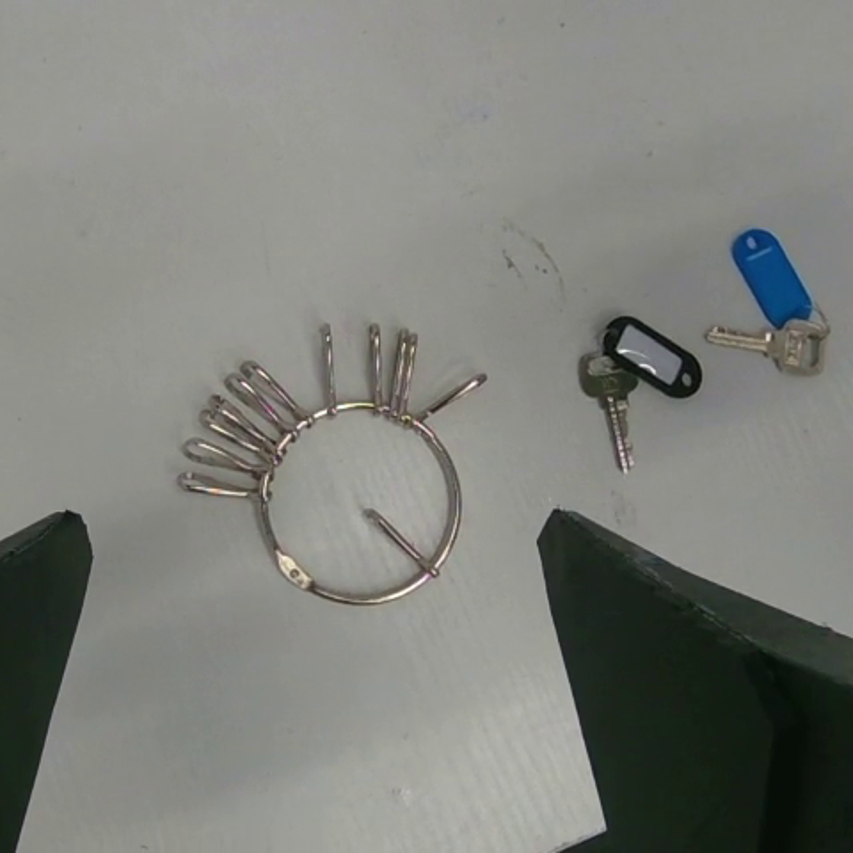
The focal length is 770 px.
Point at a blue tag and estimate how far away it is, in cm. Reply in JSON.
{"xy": [757, 253], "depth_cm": 34.2}
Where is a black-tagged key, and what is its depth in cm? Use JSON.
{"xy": [644, 350], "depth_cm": 32.9}
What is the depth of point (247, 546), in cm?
31.0
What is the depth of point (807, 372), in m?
0.34
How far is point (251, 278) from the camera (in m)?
0.33
